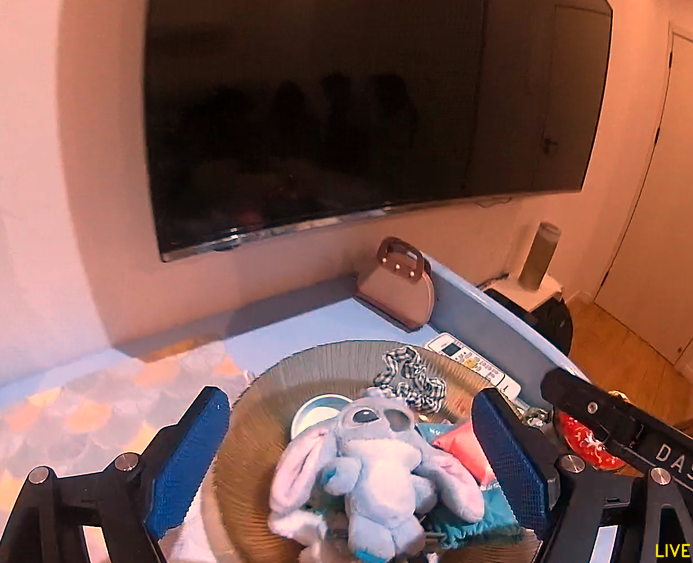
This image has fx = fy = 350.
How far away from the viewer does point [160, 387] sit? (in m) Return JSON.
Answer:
{"answer_m": 0.329}
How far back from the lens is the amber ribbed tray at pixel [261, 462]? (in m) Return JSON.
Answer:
{"answer_m": 0.258}
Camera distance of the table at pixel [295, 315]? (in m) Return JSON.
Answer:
{"answer_m": 0.468}
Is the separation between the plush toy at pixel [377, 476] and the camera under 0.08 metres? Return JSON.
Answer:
{"answer": false}
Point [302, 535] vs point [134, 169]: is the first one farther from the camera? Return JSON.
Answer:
{"answer": false}
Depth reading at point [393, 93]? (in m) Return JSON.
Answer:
{"answer_m": 0.309}
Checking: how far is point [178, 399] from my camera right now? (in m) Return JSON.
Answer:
{"answer_m": 0.320}
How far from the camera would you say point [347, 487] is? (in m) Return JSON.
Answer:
{"answer_m": 0.191}
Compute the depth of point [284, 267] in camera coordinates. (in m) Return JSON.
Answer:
{"answer_m": 0.482}
